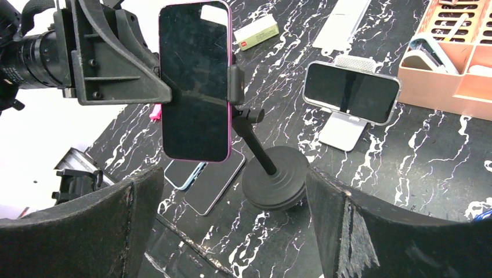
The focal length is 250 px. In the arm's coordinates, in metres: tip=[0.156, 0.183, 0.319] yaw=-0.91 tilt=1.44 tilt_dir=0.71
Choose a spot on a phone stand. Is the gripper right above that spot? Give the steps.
Phone stand: pixel (275, 170)
Spot straight below the gripper: (316, 248)
Offset right in the picture ≈ -0.029 m
Offset up in the picture ≈ 0.097 m
Picture right, in the arm's axes = (cos(yaw), sin(yaw)) = (cos(-0.91), sin(-0.91)) = (0.614, -0.790)
Picture up, in the arm's axes = (-sin(yaw), cos(yaw)) = (0.790, 0.614)
Move = offset right × picture right + offset up × picture up = -0.029 × (0.614, -0.790) + 0.097 × (0.790, 0.614) = (0.059, 0.082) m
New position = tip + move = (0.156, 0.183) + (0.059, 0.082) = (0.215, 0.265) m
Distance to move = √(0.059² + 0.082²) = 0.101 m
Lined up (within 0.02 m)? 0.101 ≥ 0.02, so no
